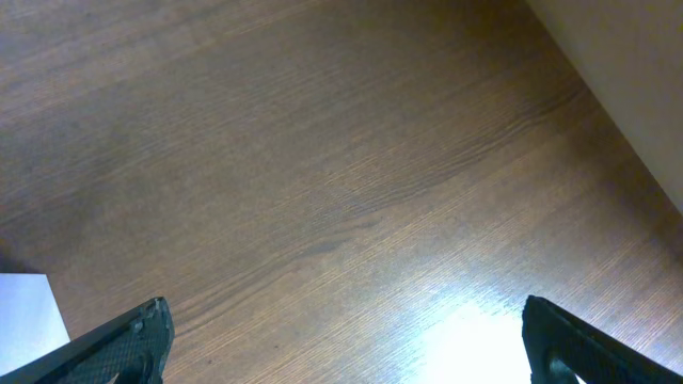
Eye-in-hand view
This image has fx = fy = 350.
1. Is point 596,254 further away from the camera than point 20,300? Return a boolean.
True
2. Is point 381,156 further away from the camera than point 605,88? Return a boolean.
False
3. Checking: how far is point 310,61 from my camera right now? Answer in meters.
Approximately 0.421 metres.
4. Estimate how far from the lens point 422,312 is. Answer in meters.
0.368 metres from the camera.
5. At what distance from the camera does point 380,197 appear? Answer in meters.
About 0.392 metres from the camera.
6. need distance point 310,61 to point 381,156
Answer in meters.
Roughly 0.146 metres.
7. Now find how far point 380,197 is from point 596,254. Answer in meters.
~0.279 metres
